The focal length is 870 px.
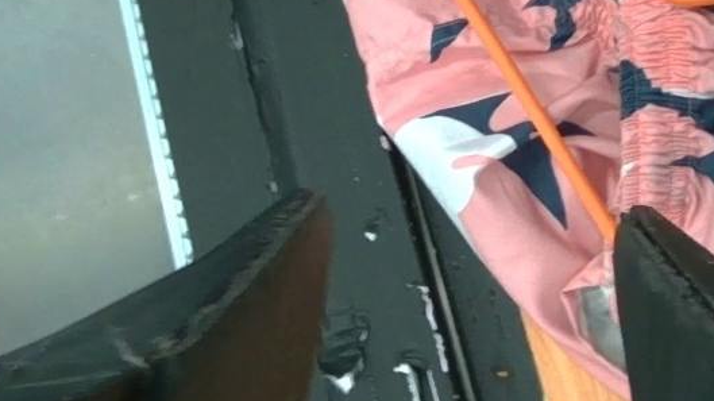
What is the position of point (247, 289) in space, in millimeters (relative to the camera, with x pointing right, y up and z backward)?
(-13, -10, -109)

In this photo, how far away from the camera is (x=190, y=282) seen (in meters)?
0.11

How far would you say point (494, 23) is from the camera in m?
0.37

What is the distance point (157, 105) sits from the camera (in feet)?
1.55

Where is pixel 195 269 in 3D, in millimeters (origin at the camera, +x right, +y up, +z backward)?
(-20, -8, -113)

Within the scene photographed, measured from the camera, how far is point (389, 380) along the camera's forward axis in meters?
0.41

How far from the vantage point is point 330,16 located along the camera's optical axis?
430 mm

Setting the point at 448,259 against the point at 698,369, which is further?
the point at 448,259

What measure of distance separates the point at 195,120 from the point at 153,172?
0.04 m

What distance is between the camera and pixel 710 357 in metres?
0.09

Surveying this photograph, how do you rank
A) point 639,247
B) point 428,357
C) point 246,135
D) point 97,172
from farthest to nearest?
1. point 97,172
2. point 246,135
3. point 428,357
4. point 639,247

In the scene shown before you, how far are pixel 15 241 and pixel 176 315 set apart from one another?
444mm

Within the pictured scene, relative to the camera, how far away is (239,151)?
0.45 metres

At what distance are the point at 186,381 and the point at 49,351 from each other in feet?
0.04

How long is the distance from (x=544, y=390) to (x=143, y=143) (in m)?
0.24

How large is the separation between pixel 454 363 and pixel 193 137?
6.91 inches

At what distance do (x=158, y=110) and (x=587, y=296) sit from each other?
247 mm

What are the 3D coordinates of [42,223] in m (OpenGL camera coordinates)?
(-0.168, -0.011, -0.500)

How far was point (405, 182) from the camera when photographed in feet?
1.38

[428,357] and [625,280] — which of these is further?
[428,357]

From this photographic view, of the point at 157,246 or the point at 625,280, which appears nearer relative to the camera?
the point at 625,280

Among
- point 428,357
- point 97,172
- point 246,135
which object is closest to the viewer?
point 428,357

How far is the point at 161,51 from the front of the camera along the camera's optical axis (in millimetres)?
468
